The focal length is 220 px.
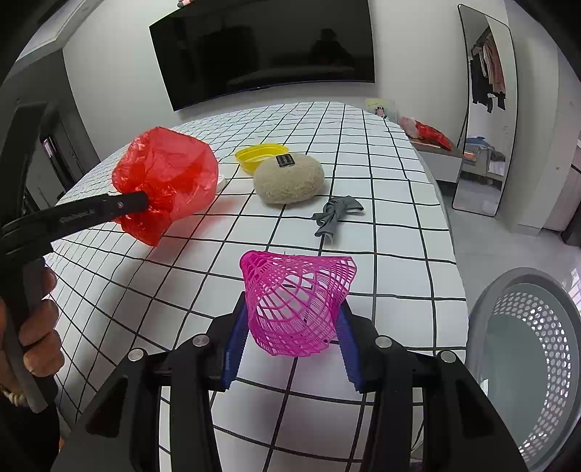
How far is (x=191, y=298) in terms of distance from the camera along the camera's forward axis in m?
0.173

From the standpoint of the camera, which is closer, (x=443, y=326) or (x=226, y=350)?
(x=226, y=350)

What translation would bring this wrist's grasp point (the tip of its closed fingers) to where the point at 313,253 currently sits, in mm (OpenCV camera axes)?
(17, -31, 58)

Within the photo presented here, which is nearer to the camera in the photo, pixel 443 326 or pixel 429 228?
pixel 443 326

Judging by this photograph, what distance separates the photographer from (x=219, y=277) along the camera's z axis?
0.604 ft

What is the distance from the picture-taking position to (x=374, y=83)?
39.51 inches

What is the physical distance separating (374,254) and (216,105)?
1632mm

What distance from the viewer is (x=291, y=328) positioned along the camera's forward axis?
0.119m

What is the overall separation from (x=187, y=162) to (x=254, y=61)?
1311 mm

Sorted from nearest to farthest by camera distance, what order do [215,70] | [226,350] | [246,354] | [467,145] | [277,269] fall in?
[226,350] → [277,269] → [246,354] → [467,145] → [215,70]

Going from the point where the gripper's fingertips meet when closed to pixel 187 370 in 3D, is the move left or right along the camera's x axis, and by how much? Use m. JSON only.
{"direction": "left", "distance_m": 0.035}

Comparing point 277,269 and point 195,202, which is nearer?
point 277,269

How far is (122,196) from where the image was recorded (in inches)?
5.47

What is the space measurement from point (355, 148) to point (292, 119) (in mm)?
218

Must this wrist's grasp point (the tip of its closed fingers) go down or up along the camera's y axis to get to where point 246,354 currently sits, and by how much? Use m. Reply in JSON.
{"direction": "down", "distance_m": 0.036}

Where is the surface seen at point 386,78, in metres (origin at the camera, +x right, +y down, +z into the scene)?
(0.563, -1.003, 0.949)

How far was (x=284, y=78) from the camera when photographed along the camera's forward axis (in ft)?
3.467

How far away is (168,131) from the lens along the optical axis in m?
0.170

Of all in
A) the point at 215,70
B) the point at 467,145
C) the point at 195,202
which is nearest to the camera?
the point at 195,202

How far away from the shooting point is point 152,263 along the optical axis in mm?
207

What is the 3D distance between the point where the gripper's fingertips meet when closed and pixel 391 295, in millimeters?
75

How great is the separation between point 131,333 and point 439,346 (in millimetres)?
249

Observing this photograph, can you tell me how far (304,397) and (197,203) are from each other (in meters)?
0.193

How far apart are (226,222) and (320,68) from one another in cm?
126.7

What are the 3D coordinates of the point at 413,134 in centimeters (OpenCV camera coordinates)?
(74.4, -68.9, 109.3)

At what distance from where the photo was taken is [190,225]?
0.239 m

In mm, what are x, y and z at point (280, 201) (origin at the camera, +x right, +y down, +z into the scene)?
(-12, -46, 223)
